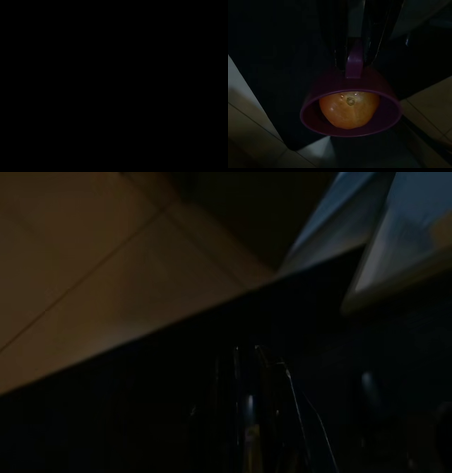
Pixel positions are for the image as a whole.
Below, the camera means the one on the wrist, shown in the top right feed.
How far into the scene is pixel 361,64, counting from the camera? 8.2 centimetres
Of pixel 399,114 and pixel 334,42, which lies nearer to the camera? pixel 334,42
Measure pixel 360,37 to pixel 334,42, straight line. 2.5 centimetres
